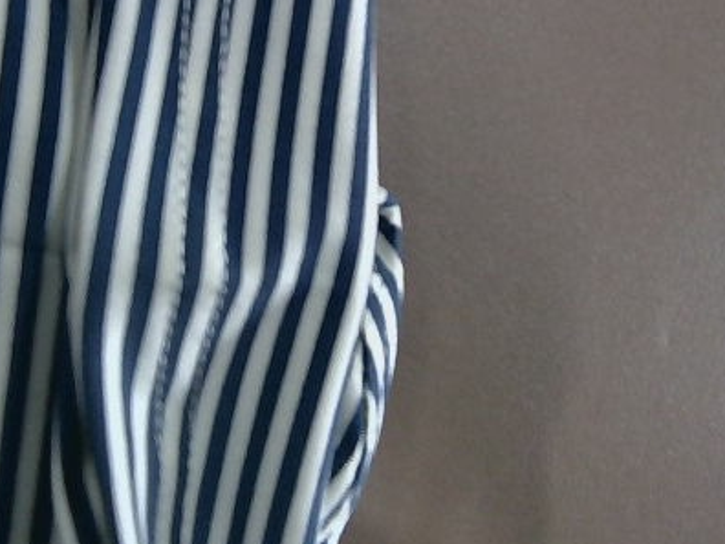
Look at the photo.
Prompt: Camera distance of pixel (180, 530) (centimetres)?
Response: 16.1 centimeters.

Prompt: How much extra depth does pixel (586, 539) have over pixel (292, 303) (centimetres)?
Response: 3.8 centimeters.

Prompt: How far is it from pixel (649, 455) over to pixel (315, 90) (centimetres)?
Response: 11.5 centimeters.

